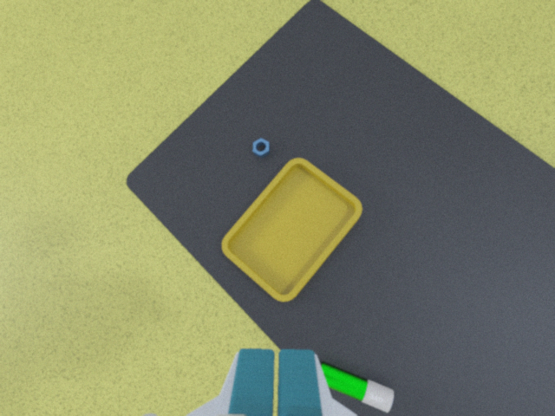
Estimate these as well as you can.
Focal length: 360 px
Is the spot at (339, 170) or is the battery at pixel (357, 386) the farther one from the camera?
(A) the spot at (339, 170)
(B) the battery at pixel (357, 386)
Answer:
(A)
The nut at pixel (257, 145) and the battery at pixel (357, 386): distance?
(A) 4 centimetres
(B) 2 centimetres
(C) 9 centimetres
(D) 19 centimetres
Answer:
(D)
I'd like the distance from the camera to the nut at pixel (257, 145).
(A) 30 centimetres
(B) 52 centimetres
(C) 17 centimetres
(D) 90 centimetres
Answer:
(A)
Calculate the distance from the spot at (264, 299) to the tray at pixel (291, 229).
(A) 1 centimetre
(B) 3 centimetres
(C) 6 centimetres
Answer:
(C)
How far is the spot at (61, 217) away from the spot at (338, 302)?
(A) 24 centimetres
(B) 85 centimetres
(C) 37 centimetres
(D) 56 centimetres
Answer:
(A)
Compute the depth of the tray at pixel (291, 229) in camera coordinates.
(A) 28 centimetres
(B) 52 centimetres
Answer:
(A)
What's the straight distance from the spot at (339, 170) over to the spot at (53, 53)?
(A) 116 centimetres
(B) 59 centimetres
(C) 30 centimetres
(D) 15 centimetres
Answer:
(C)
